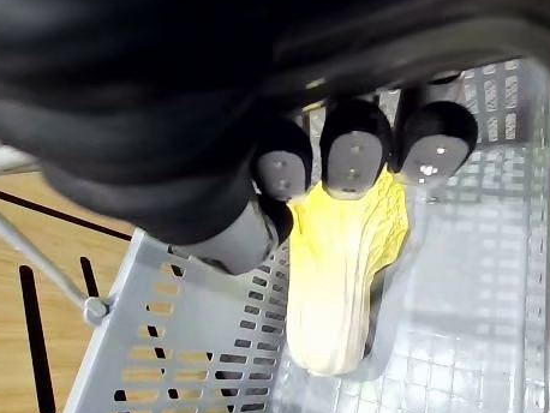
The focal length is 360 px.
What depth does the camera see point (221,124) at (cm)? roughly 6.4 cm
What depth does the camera see point (203,397) at (cm)? roughly 28.5 cm
What depth does the camera see point (101,209) at (cm)? roughly 7.2 cm
What depth does the camera see point (378,399) at (cm)? roughly 29.7 cm
